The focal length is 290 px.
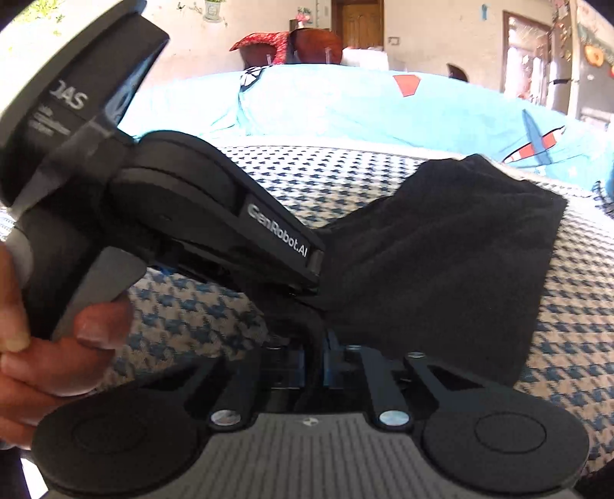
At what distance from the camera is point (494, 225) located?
0.737ft

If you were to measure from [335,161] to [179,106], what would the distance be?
0.445 meters

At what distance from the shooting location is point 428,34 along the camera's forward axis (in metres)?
2.686

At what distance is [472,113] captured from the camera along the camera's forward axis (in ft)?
1.454

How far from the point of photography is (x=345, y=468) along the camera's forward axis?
4.2 cm

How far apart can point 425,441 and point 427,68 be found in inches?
170.21

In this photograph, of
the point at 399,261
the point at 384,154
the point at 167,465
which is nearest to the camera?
the point at 167,465

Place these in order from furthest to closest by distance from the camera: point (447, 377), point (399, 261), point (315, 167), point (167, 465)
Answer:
1. point (315, 167)
2. point (399, 261)
3. point (447, 377)
4. point (167, 465)

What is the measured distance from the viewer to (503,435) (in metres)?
0.042

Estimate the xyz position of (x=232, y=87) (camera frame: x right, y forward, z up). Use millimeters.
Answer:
(-169, 525, 394)

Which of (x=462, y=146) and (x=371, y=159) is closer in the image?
(x=371, y=159)

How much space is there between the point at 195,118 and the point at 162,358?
0.603m

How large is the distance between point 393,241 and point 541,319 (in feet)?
0.441

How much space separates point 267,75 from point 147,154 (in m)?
0.576

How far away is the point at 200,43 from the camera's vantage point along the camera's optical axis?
1.340m

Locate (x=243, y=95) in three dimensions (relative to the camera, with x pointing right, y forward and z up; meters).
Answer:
(-0.141, 0.525, 0.369)

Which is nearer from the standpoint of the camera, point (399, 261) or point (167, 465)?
point (167, 465)

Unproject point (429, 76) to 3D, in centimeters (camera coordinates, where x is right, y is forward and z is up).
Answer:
(24.1, 44.4, 38.1)

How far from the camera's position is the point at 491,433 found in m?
0.044

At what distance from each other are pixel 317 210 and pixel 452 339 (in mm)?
203

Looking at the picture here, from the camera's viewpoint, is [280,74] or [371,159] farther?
[280,74]

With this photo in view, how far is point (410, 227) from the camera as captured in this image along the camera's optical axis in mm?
231

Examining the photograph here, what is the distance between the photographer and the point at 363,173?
14.77 inches
